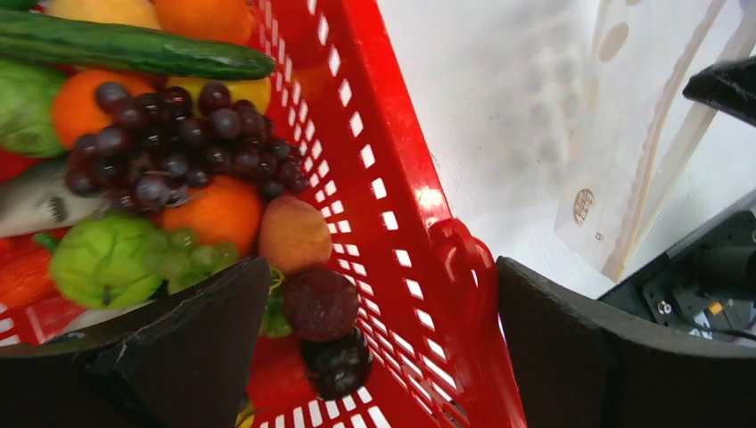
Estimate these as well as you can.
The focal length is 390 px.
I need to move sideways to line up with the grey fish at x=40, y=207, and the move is twenty-five centimetres to the left.
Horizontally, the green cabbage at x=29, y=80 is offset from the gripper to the left.
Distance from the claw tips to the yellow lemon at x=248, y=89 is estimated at twenty-one centimetres.
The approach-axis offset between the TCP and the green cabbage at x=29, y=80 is sixteen centimetres.
